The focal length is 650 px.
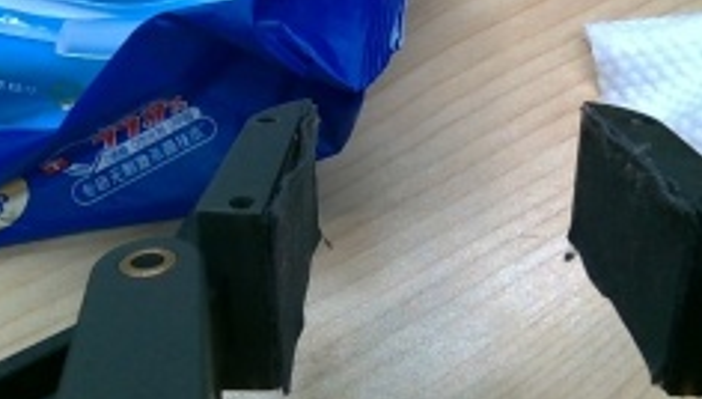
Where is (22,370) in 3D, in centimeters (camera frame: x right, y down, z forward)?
(-3.3, 1.7, 6.7)

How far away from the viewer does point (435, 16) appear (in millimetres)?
184

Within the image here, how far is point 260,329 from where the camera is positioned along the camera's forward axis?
7.4 centimetres

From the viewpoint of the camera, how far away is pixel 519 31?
0.18 m

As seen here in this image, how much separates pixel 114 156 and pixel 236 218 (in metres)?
0.07

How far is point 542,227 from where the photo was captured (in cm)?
14.4

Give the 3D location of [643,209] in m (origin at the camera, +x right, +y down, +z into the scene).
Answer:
(0.035, 0.001, 0.076)

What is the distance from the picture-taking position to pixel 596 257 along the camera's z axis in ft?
0.30

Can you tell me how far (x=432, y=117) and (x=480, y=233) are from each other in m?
0.04

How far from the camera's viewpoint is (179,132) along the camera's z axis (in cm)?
13.2

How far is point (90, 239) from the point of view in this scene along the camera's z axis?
145mm

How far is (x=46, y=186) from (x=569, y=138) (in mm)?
120

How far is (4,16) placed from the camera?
141 millimetres

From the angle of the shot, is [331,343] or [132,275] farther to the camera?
[331,343]

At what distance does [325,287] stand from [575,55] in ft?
0.32

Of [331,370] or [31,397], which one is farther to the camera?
[331,370]

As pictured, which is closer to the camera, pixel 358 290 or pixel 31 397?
pixel 31 397
